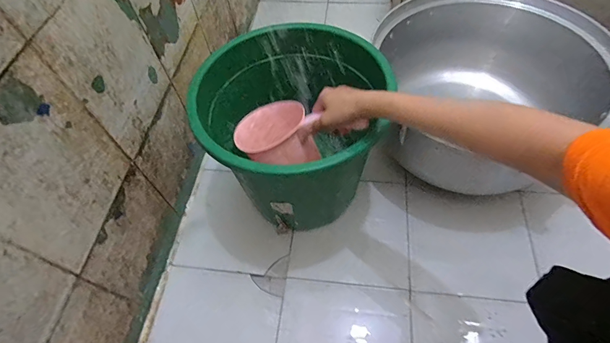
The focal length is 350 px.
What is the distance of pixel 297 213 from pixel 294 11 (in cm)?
88.0

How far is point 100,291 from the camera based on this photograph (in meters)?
0.57

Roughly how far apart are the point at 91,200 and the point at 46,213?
77mm

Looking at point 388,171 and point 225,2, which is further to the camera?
point 225,2

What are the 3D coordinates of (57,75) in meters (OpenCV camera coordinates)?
(-0.316, -0.123, 0.451)

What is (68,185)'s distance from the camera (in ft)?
1.58

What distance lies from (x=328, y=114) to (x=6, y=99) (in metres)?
0.39

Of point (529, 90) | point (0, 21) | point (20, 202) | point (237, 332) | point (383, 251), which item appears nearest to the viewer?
point (0, 21)

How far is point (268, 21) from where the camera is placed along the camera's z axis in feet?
4.25

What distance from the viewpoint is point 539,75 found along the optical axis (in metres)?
0.88

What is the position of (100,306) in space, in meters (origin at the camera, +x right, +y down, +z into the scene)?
(-0.330, 0.218, 0.570)

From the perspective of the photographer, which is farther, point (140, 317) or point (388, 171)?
point (388, 171)

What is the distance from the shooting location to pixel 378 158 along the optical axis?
2.720 ft

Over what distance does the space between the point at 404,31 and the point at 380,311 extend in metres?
0.68

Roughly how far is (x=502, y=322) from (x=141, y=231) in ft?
2.30

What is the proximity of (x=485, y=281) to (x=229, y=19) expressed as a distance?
92.0cm

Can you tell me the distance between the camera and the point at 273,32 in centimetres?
70.1

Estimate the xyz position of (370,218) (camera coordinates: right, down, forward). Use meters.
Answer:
(0.148, 0.107, 0.800)

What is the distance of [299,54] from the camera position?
0.72 meters

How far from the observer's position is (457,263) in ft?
2.39

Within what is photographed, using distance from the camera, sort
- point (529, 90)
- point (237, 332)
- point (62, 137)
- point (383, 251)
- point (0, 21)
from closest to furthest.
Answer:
1. point (0, 21)
2. point (62, 137)
3. point (237, 332)
4. point (383, 251)
5. point (529, 90)

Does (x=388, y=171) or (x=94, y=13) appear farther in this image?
(x=388, y=171)

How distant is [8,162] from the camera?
39.6 cm
